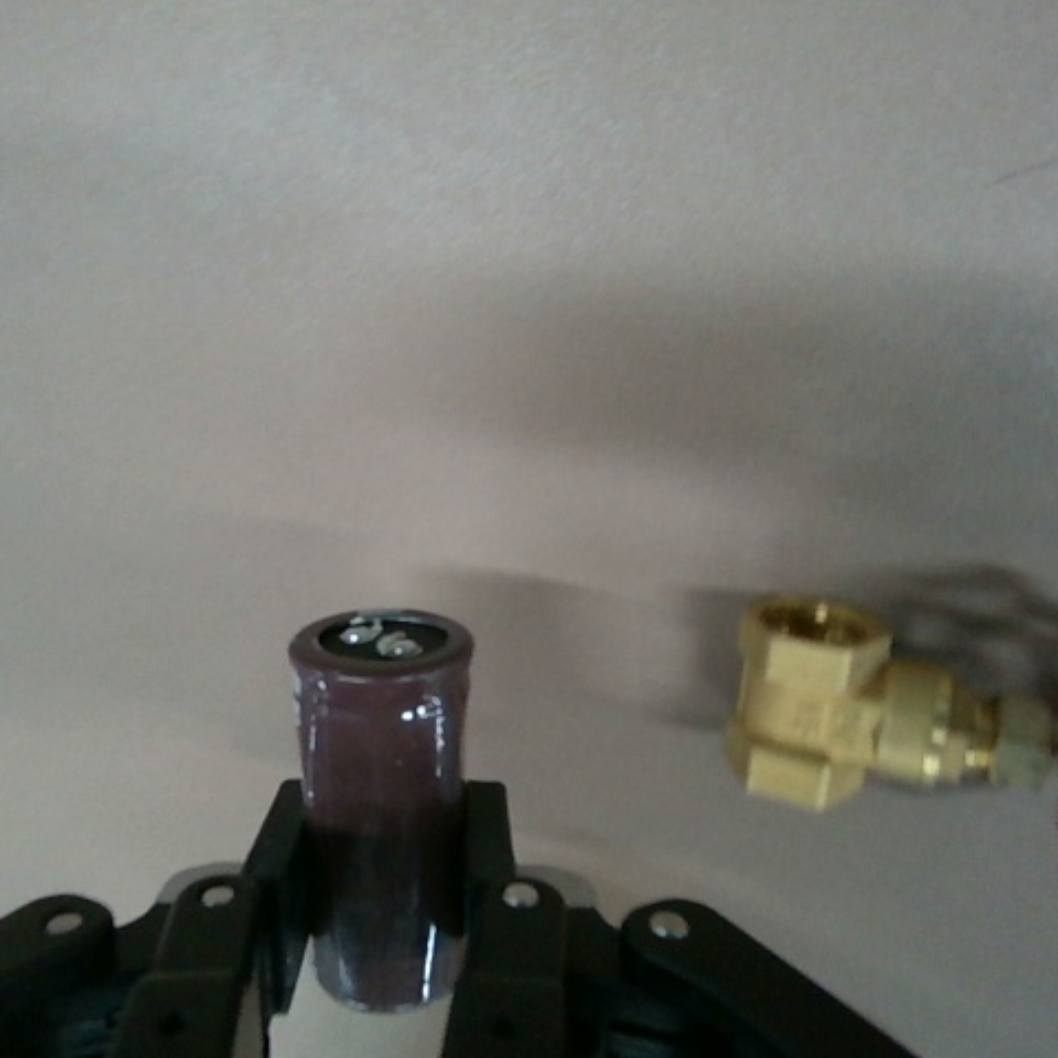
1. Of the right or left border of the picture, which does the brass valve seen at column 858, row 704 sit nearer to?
right
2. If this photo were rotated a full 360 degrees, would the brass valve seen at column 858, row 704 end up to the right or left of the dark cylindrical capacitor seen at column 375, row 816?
right
